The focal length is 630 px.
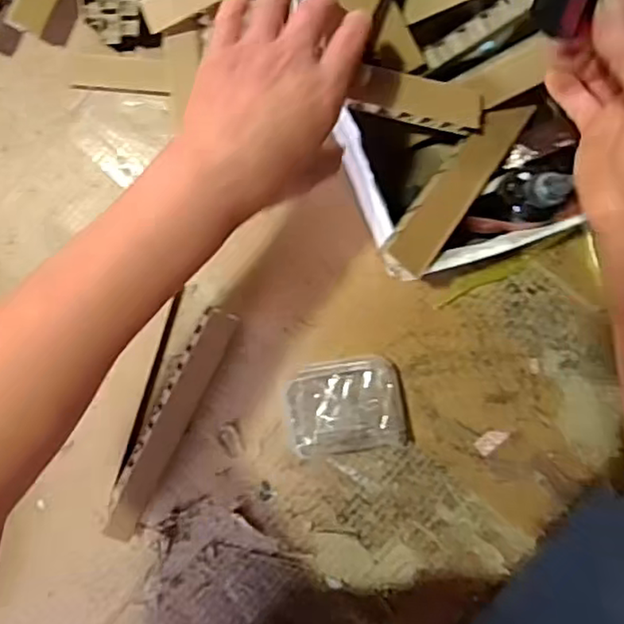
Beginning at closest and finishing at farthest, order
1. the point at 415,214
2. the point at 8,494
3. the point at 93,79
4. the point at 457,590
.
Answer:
the point at 8,494, the point at 415,214, the point at 93,79, the point at 457,590

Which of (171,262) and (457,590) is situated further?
(457,590)

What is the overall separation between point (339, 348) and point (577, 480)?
0.662ft

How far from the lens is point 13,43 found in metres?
0.51

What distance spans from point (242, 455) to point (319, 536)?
0.09m

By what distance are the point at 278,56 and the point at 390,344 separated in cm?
27.5

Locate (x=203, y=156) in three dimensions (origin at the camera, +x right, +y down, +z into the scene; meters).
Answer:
(-0.056, -0.080, 0.312)

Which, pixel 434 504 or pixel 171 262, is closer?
pixel 171 262

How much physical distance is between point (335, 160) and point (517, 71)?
17.2cm

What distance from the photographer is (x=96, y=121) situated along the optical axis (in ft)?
1.70

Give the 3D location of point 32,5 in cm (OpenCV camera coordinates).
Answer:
(-23.6, -25.7, 47.2)

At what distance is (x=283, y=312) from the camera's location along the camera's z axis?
53.1 centimetres

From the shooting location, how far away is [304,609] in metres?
0.56

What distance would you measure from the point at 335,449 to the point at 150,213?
11.12 inches

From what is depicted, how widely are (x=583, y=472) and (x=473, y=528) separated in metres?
0.09

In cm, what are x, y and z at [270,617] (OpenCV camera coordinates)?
(-4.0, 23.8, 56.2)

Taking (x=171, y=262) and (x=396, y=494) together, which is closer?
(x=171, y=262)

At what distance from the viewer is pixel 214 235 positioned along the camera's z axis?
318 mm

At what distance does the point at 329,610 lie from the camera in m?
0.56

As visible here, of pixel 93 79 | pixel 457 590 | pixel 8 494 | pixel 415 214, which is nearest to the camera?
pixel 8 494

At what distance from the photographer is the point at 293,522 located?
553 millimetres

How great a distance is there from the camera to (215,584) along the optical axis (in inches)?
21.96

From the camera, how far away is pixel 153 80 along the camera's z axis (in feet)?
1.66
